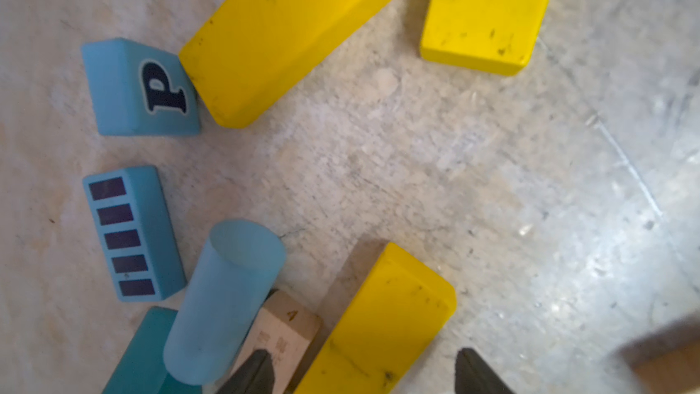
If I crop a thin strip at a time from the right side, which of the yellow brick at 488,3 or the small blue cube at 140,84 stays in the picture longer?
the small blue cube
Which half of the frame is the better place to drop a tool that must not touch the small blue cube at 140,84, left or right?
right
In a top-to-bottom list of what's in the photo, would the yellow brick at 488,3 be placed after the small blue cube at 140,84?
no
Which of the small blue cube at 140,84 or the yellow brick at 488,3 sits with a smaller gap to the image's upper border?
the yellow brick
